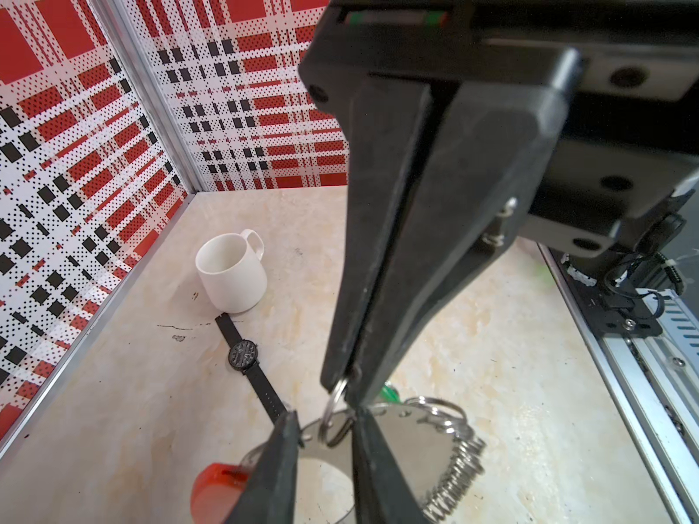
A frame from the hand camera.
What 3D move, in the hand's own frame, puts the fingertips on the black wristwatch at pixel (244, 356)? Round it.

4 inches left, 8 inches down, 10 inches forward

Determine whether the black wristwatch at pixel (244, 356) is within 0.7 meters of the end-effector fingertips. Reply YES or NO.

YES

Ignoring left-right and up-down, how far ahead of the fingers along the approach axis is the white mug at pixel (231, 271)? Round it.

12 inches

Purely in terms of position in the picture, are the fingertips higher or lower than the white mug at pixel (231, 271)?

Lower

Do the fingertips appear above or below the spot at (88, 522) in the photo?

Above

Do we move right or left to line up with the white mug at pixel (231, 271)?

Left

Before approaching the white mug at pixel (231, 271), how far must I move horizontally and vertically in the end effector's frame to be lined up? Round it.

5 inches left, 4 inches down

